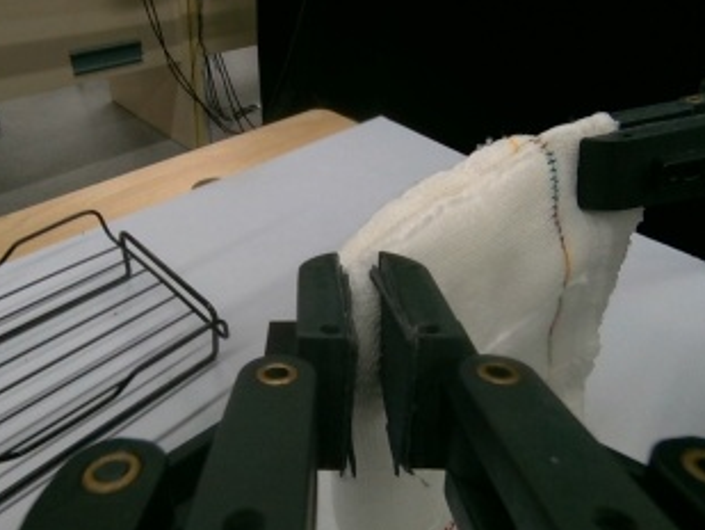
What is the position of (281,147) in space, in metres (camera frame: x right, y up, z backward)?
(-0.087, 0.143, -0.597)

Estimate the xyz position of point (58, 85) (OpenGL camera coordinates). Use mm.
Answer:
(-796, 486, -1270)

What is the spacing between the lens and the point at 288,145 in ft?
1.982

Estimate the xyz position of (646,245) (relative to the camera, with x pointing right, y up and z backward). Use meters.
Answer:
(0.275, 0.018, -0.489)

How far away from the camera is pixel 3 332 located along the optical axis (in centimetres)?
31.3

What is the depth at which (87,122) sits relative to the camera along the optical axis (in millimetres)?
1801

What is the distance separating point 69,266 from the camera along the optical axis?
36.7 cm

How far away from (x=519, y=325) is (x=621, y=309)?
0.304m

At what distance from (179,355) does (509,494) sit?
0.979 ft

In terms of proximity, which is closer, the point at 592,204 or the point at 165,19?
the point at 592,204

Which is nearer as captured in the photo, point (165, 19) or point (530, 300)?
point (530, 300)

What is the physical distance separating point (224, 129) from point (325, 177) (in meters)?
1.386

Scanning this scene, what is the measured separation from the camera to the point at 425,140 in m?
0.619

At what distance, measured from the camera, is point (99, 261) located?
37.6 cm

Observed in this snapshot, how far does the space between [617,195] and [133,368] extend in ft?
0.921

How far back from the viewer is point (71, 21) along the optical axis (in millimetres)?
1219

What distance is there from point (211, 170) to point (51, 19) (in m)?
1.017

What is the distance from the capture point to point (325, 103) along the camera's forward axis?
1.527m

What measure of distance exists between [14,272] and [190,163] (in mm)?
237

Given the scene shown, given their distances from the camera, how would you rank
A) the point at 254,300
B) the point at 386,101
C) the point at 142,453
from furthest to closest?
the point at 386,101
the point at 254,300
the point at 142,453

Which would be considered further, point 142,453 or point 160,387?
point 160,387

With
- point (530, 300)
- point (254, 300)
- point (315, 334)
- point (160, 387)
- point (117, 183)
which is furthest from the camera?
point (117, 183)

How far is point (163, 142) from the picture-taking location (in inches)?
68.88
